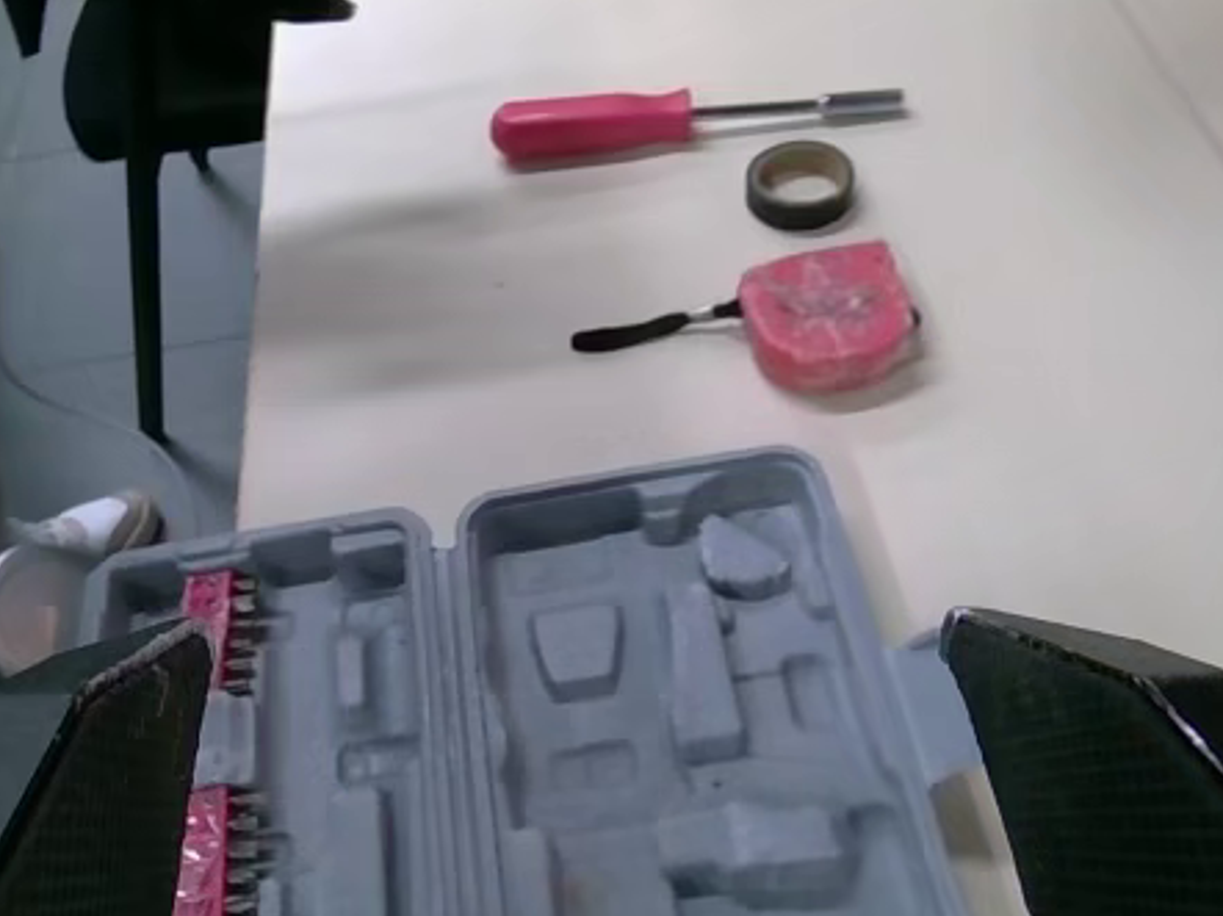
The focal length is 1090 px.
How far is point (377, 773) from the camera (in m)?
0.324
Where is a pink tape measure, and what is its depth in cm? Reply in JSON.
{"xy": [828, 314], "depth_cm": 38.5}
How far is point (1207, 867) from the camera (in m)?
0.067
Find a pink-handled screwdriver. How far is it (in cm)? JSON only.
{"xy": [621, 120], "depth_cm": 46.1}
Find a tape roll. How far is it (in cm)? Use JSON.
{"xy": [787, 200], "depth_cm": 42.8}
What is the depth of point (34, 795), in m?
0.065
